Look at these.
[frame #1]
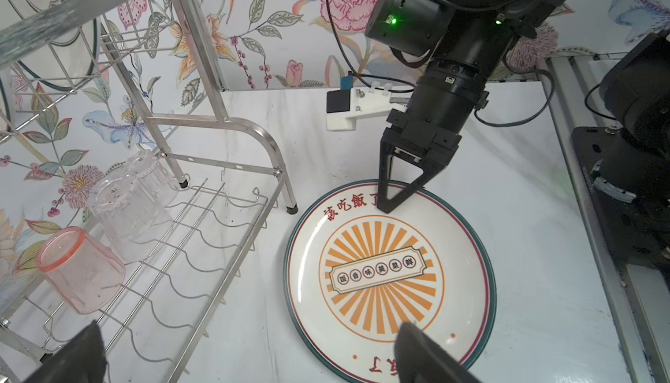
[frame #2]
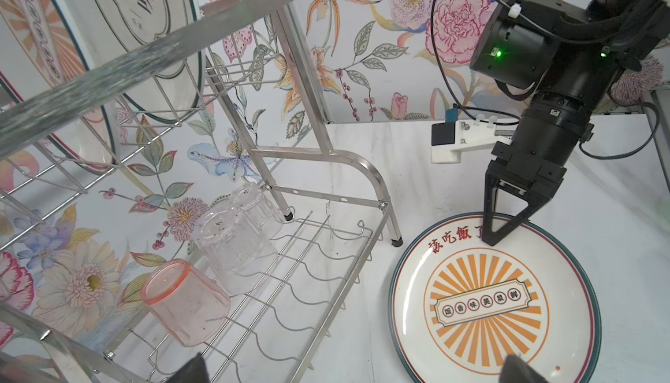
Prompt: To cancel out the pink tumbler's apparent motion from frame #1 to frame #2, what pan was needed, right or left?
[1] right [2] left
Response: 1

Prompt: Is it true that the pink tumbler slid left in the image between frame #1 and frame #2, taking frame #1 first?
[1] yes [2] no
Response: 2

